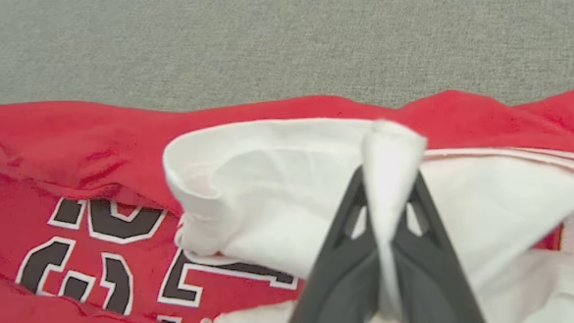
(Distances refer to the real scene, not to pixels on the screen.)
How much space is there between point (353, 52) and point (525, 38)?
92 millimetres

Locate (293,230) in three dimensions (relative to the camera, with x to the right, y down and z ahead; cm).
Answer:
(0.2, 2.1, 15.4)

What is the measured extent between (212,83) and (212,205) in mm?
156

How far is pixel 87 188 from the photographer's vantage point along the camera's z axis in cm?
26.0

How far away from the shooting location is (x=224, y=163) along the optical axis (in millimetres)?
154

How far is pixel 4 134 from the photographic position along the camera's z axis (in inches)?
11.01

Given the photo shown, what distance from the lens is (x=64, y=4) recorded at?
0.432 m

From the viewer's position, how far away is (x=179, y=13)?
0.356 m

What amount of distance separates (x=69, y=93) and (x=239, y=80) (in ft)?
0.429

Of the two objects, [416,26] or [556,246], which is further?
[416,26]

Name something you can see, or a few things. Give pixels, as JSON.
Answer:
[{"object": "white sleeve fabric", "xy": [392, 149]}]

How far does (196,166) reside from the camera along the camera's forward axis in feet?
0.520

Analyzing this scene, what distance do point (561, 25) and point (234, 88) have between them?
182 millimetres

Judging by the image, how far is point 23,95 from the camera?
0.371 metres

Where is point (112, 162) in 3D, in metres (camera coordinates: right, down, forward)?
(-0.085, 0.000, 0.256)

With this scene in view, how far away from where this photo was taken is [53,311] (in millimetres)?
247

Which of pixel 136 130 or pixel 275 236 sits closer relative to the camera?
pixel 275 236
